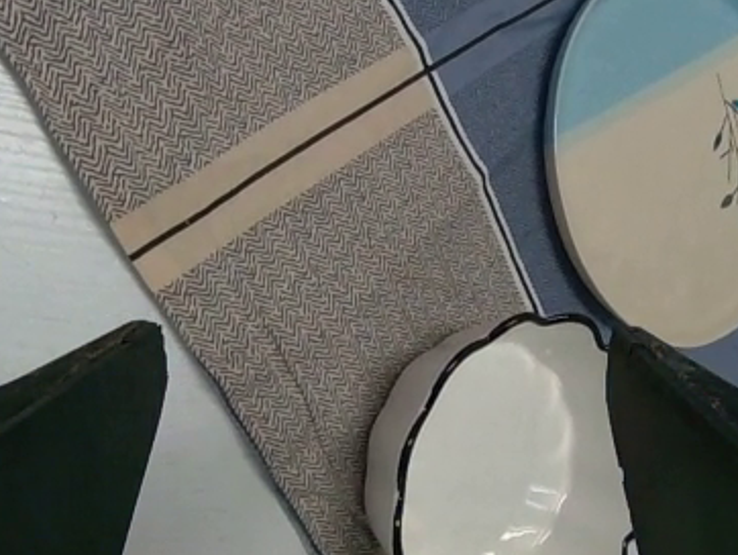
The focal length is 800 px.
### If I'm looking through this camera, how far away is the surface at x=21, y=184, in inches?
~10.2 in

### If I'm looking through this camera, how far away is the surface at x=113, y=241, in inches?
~10.9 in

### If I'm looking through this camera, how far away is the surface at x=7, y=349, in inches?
~10.2 in

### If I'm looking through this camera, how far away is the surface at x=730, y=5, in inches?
~17.3 in

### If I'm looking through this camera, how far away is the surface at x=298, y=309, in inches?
~12.1 in

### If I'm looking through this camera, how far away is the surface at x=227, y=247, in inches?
~11.5 in

